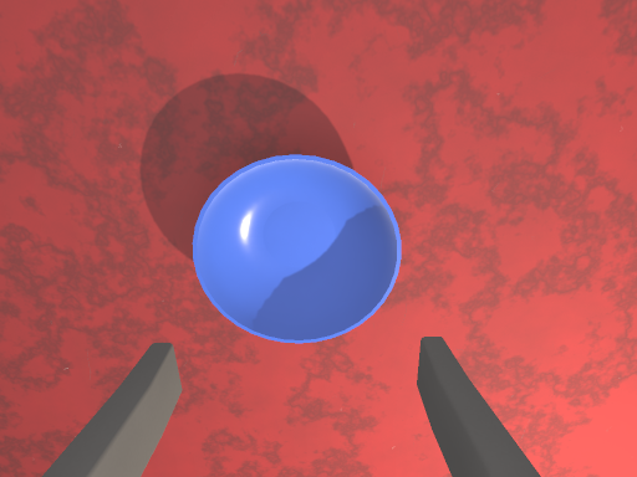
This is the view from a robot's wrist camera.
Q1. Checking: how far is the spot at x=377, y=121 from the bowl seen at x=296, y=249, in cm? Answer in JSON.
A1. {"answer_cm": 12.0}

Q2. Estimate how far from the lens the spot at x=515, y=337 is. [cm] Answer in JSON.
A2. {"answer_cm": 36.8}

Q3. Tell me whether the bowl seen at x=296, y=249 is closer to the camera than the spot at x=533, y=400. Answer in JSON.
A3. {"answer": true}

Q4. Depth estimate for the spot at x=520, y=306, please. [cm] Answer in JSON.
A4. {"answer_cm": 35.4}

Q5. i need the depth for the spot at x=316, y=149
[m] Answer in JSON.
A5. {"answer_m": 0.295}

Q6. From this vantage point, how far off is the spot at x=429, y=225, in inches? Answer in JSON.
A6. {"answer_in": 12.6}

